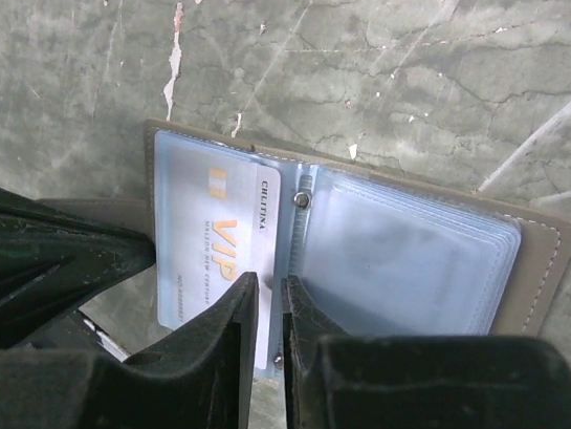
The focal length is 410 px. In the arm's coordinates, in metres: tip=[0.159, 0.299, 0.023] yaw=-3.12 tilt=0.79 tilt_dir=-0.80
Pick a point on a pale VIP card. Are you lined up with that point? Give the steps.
Pale VIP card: at (218, 200)
Going straight down, the gripper lands at: (296, 266)
Gap right in the picture ≈ -0.028 m
Gap up in the picture ≈ 0.025 m
Picture right, in the arm's axes = (cos(yaw), sin(yaw)) = (cos(-3.12), sin(-3.12)) = (-1.000, -0.022)
Picture up, in the arm's axes = (-sin(yaw), cos(yaw)) = (0.022, -1.000)
Move = gap right × picture right + gap up × picture up = -0.028 × (-1.000, -0.022) + 0.025 × (0.022, -1.000) = (0.029, -0.024) m
New position = tip + move = (0.159, 0.299) + (0.029, -0.024) = (0.188, 0.275) m
Length of the move = √(0.029² + (-0.024)²) = 0.038 m
Lined up (within 0.02 m)? 0.038 ≥ 0.02, so no
